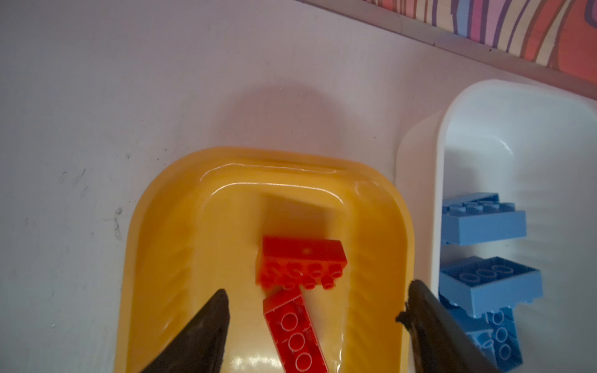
Does the red lego located at [284, 311] sit sideways between the blue brick located at [482, 285] and the image's right edge?
(A) no
(B) yes
A
If someone pokes the right side of the blue brick located at [482, 285] from the camera's perspective, does it slide closer or farther with respect to the red lego located at [284, 311]?
(A) farther
(B) closer
B
